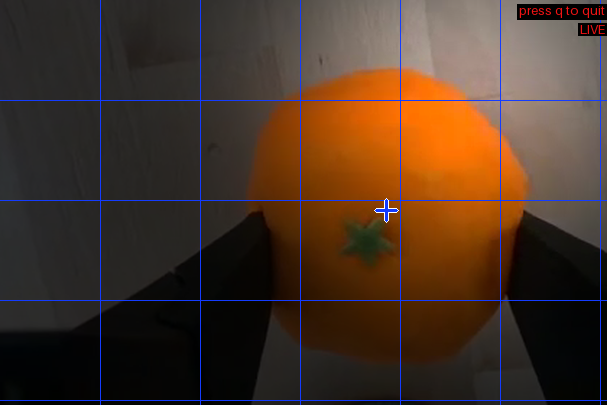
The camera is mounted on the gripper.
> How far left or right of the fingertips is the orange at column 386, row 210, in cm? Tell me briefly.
About 0.3 cm left, I think.
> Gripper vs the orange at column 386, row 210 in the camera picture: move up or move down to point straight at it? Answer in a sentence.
Shift up, then it points at the orange at column 386, row 210.
